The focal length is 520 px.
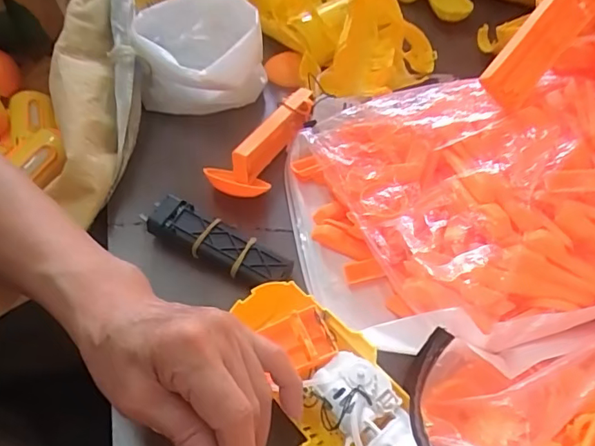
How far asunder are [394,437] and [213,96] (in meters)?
0.32

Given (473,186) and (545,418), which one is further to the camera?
(473,186)

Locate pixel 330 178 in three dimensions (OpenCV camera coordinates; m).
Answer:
(0.027, -0.037, 0.432)

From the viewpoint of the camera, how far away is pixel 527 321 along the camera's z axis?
324 mm

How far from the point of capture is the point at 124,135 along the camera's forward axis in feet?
1.43

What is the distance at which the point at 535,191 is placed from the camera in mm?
325

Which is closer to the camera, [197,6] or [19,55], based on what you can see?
[197,6]

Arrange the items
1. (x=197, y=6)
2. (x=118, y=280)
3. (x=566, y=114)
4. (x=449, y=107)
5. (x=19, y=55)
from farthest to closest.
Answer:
(x=19, y=55), (x=197, y=6), (x=449, y=107), (x=566, y=114), (x=118, y=280)

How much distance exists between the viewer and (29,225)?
29.9 cm

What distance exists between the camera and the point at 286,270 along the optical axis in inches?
14.65

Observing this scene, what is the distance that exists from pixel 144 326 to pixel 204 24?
379 millimetres

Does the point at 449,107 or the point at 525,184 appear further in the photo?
the point at 449,107

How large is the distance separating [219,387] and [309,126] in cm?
26.7

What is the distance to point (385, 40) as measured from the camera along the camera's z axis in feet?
1.70

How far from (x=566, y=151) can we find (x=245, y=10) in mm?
314

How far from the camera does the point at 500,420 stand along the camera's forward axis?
10.96 inches

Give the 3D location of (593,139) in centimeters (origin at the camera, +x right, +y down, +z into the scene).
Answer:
(18.7, -5.3, 33.9)

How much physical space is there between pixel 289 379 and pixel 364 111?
0.23 metres

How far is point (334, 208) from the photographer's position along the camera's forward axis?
411mm

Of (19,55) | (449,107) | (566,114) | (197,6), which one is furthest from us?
(19,55)

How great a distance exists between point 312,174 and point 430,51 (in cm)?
22.1

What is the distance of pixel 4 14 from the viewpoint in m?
0.63

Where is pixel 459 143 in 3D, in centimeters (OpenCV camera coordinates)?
(11.4, -5.6, 37.2)
